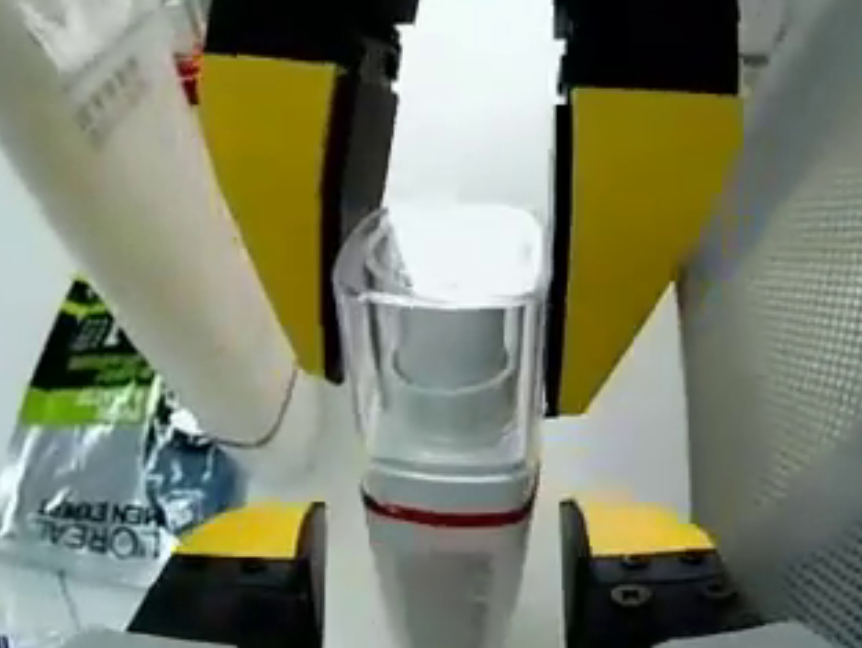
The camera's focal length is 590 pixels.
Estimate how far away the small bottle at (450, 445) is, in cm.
8.3
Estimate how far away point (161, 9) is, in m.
0.115
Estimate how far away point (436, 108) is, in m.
0.349
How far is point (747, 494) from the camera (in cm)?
16.7
